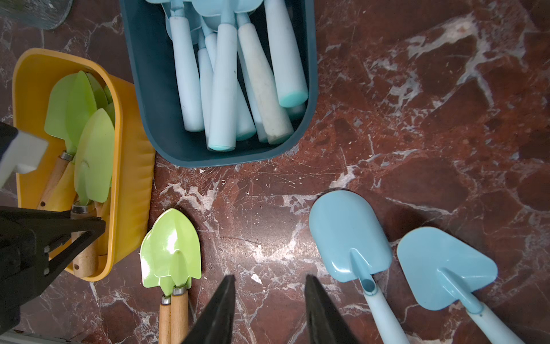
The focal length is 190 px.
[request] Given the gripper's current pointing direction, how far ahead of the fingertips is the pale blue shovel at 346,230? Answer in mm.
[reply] 94 millimeters in the pointing direction.
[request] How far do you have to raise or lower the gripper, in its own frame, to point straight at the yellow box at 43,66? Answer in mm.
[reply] It's 91 millimeters up in the gripper's frame.
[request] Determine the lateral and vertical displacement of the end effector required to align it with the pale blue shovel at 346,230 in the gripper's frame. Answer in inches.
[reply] Go 3.1 inches right and 2.1 inches down.
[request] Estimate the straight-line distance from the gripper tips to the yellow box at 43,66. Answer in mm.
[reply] I'd put it at 334 millimeters.
